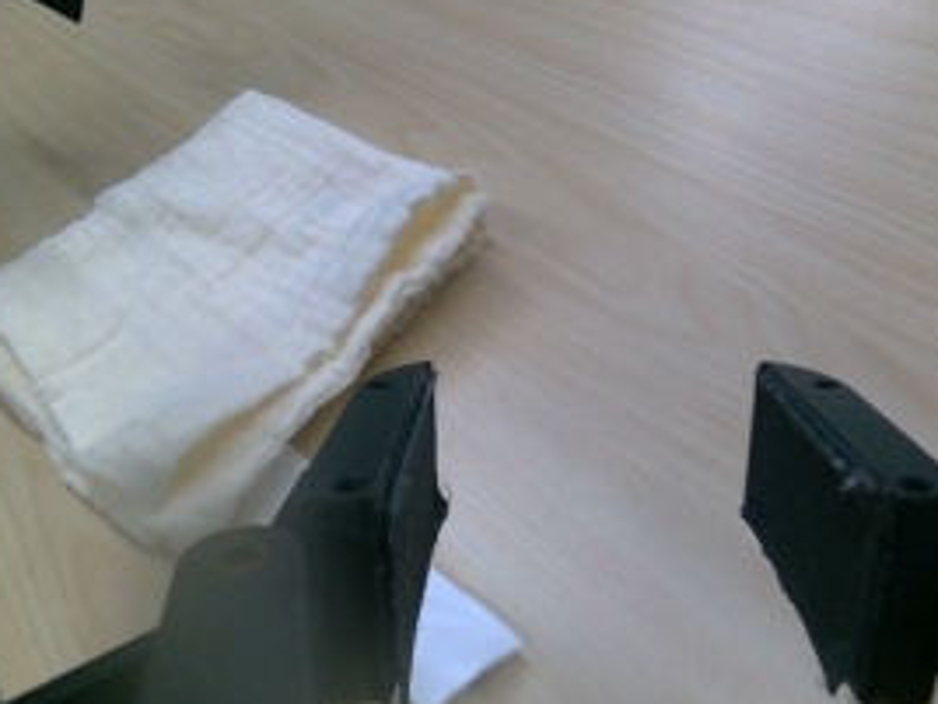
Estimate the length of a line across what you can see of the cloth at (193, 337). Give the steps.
Actual size ≈ 14.2 cm
Edge pixels: (52, 458), (405, 159)
Apparent size = √((405 − 52)² + (458 − 159)²) = 463 px
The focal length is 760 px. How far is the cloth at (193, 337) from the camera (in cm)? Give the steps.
Distance from the camera = focal length × actual size / apparent size = 760 × 14.2 / 463 = 23.3 cm
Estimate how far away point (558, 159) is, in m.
0.283
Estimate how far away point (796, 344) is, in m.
0.213
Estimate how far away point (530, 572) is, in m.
0.185
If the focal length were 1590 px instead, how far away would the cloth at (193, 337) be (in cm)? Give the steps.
Distance from the camera = focal length × actual size / apparent size = 1590 × 14.2 / 463 = 48.8 cm
